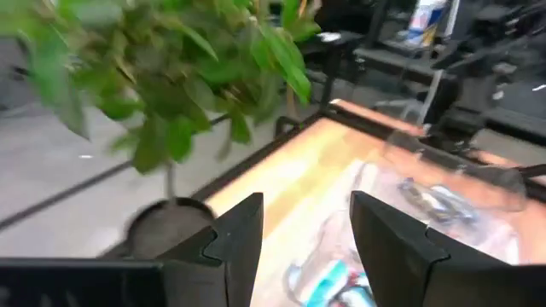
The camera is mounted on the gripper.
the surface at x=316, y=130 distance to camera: 85.6 cm
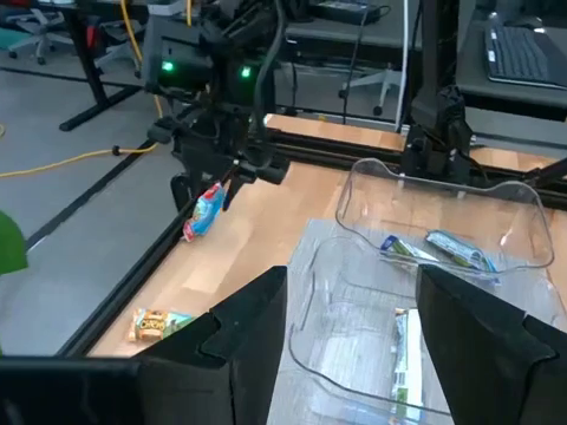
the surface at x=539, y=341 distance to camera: 6.0 cm
